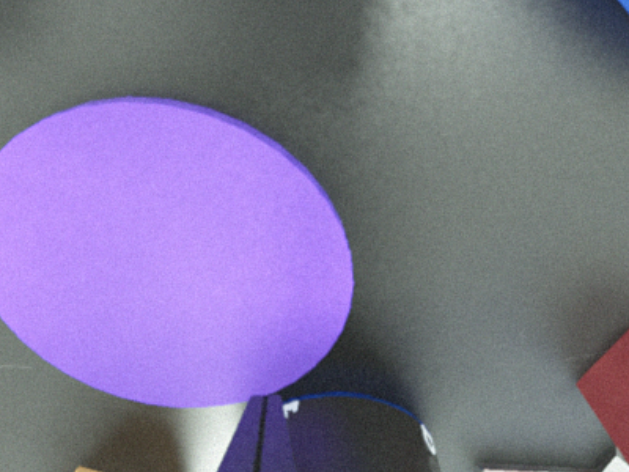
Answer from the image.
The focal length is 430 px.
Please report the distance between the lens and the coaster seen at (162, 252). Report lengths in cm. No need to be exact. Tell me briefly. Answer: Measured from the camera, the coaster seen at (162, 252) is 10 centimeters away.
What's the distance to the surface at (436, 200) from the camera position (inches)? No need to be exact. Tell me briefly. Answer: The distance between the lens and the surface at (436, 200) is 4 inches.
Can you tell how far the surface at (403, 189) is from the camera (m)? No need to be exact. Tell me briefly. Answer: The camera is separated from the surface at (403, 189) by 0.09 meters.
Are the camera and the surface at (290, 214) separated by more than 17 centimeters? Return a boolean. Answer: false
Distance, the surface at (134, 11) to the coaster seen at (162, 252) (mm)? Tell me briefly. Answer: The straight-line distance between the surface at (134, 11) and the coaster seen at (162, 252) is 47 millimeters.
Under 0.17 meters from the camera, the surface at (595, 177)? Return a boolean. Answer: true
